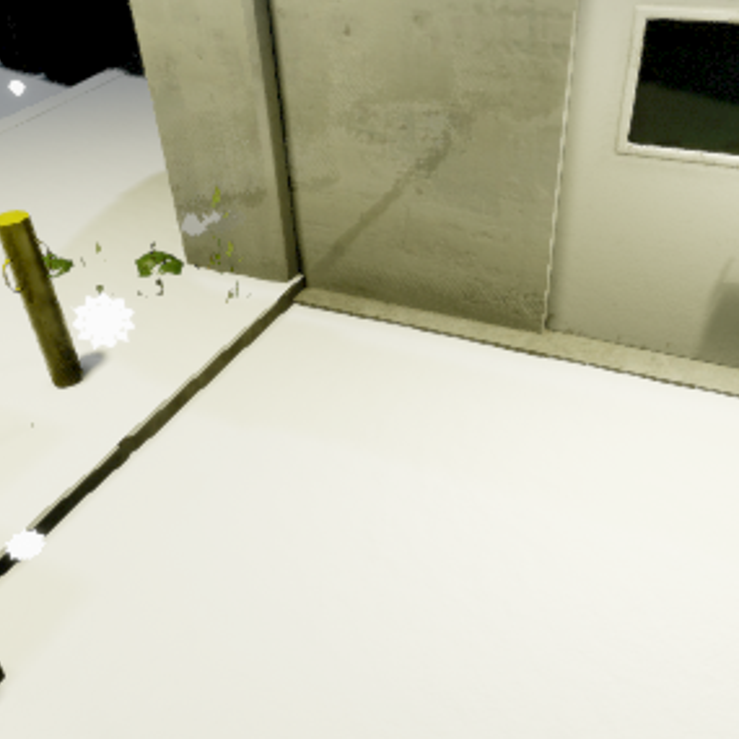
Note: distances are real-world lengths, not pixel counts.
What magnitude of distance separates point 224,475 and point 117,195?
14.1 feet

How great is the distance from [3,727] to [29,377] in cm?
275

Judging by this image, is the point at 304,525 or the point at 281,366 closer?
the point at 304,525

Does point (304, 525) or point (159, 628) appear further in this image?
point (304, 525)

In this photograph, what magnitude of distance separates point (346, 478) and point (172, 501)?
1.05 metres

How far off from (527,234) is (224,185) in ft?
7.51

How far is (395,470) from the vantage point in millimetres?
4972

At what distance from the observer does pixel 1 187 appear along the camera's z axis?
867 cm

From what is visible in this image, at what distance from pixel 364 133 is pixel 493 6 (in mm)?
1189

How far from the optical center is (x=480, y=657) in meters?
3.82

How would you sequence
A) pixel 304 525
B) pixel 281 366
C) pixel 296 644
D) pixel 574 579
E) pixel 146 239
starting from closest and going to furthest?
1. pixel 296 644
2. pixel 574 579
3. pixel 304 525
4. pixel 281 366
5. pixel 146 239

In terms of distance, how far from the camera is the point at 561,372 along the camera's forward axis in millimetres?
5752

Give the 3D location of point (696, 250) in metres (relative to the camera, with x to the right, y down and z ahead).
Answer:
(2.02, -0.69, 5.36)

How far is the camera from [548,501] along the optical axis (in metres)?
4.70

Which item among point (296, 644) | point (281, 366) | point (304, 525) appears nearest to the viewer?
point (296, 644)

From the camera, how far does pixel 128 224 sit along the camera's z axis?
7.76 m

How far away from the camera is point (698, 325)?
5.59 m

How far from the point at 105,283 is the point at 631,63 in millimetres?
4182

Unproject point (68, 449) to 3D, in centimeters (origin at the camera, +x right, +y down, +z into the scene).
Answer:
(-186, 52, 507)

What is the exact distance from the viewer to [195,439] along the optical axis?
534 centimetres

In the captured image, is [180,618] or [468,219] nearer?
[180,618]

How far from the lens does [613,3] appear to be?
491 centimetres

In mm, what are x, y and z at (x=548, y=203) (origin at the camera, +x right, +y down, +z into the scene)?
(1139, -1012, 5564)
